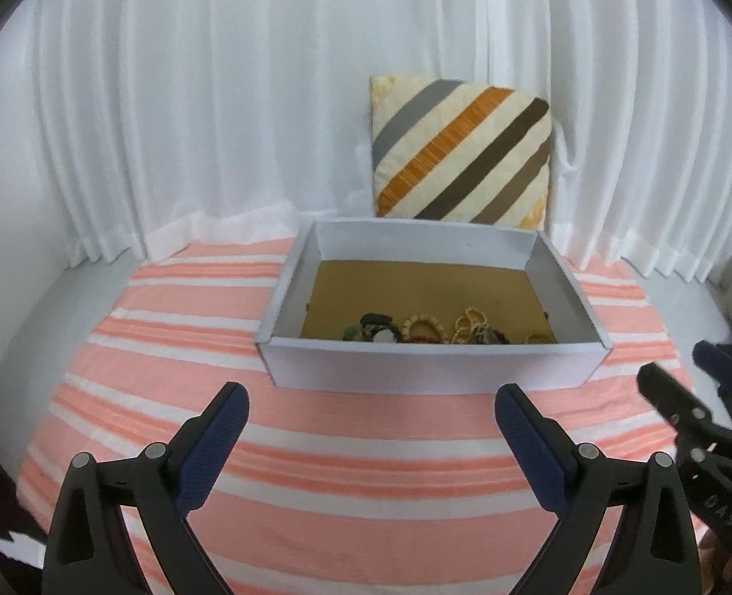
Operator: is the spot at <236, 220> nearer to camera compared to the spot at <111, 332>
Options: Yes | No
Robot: No
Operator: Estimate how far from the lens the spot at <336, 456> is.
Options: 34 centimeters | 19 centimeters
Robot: 34 centimeters
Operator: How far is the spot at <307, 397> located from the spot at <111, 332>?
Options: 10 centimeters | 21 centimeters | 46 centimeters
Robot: 46 centimeters
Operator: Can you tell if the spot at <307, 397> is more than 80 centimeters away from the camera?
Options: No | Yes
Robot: No
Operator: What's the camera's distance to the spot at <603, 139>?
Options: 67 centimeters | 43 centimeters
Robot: 43 centimeters
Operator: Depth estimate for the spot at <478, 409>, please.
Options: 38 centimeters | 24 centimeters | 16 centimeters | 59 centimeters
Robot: 38 centimeters
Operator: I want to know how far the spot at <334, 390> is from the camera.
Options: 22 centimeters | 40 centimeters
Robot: 40 centimeters
